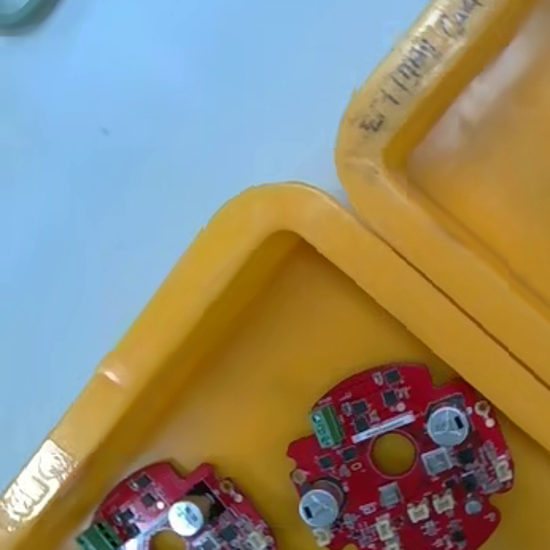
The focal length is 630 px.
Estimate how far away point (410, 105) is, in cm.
18.0
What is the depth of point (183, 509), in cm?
26.1
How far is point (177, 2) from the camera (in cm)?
24.2
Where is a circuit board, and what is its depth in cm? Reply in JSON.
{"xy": [445, 504], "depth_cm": 25.8}
